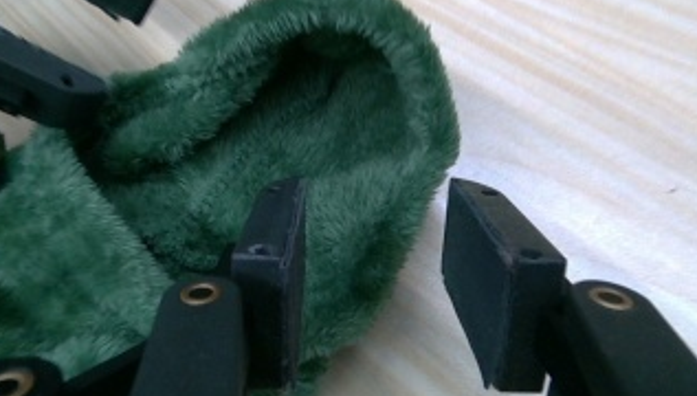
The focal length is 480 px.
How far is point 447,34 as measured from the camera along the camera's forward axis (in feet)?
0.60

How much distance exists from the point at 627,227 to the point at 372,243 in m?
0.08

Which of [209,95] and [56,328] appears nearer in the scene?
[56,328]

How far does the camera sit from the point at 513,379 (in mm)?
79

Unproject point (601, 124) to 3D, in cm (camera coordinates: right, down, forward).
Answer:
(8.4, -2.5, 16.2)

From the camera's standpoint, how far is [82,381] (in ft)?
0.20

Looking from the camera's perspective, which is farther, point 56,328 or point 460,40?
point 460,40

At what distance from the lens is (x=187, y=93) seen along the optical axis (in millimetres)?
153

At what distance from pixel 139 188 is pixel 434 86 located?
4.18 inches

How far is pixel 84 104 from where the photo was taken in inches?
5.19

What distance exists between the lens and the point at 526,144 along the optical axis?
0.16 meters

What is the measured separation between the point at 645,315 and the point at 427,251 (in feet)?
0.29

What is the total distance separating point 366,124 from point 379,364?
0.243 ft

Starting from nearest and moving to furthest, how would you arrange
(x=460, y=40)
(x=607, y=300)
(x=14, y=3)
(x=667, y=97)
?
(x=607, y=300), (x=667, y=97), (x=460, y=40), (x=14, y=3)

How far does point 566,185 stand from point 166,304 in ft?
0.43

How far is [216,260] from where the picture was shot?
160 mm

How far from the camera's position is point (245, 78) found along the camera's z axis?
0.15 meters

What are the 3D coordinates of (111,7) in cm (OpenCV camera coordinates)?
(-8.3, -6.7, 16.1)

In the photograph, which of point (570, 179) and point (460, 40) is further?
point (460, 40)

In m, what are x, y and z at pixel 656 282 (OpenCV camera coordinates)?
(0.089, 0.024, 0.142)

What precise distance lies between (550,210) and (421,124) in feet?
0.19

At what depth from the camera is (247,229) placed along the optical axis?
0.260 feet

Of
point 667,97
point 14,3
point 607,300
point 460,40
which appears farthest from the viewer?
point 14,3
